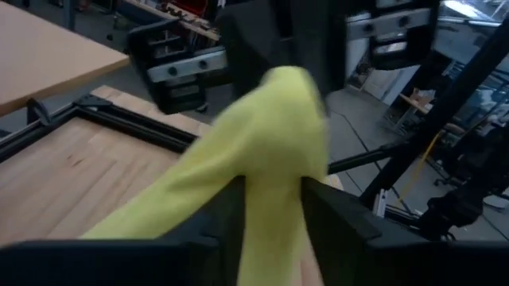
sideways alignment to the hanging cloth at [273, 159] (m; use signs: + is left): +0.003
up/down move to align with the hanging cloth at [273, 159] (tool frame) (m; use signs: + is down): -0.016
